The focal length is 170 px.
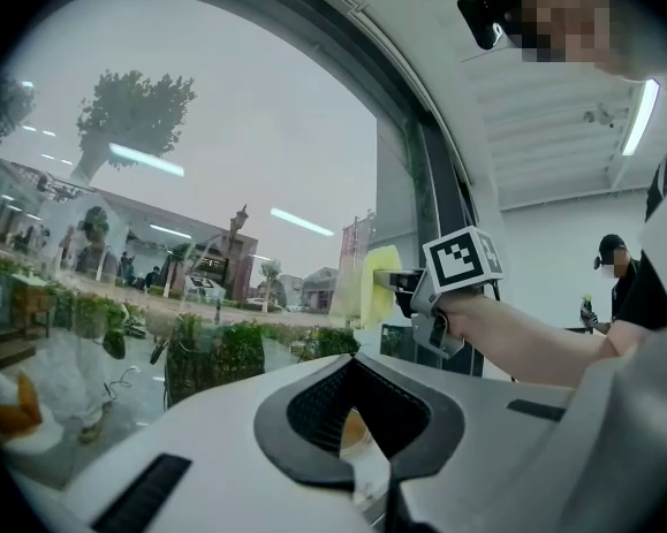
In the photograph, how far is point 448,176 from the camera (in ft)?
2.400

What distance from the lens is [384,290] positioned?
0.298 m

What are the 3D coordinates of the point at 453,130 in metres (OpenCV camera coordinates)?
(0.887, -1.053, 0.945)

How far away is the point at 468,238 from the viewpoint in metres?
0.163

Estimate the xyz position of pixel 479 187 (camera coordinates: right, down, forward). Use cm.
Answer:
(143.8, -81.1, 130.3)

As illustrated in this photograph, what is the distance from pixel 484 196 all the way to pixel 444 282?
1.862 metres

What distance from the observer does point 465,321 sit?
0.174 meters

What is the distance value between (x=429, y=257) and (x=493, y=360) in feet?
0.506

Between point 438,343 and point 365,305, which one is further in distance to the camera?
point 365,305

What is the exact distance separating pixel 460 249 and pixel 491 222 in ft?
5.576

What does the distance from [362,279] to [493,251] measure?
20.6cm

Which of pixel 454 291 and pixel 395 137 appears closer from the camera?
pixel 454 291

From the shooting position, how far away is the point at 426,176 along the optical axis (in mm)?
809

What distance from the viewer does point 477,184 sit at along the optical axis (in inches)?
51.91

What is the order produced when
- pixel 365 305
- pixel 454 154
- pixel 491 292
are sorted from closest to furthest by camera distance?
1. pixel 365 305
2. pixel 454 154
3. pixel 491 292

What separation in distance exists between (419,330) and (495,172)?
2.300 metres

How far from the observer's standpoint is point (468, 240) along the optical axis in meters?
0.163

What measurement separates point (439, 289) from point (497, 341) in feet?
0.315

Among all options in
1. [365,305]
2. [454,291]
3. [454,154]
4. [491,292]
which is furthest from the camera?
[491,292]

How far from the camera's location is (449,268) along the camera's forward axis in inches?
6.76

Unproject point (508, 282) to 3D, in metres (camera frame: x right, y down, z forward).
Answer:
(1.449, 0.128, 1.037)

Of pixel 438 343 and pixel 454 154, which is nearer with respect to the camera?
pixel 438 343

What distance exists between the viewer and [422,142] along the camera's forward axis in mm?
875
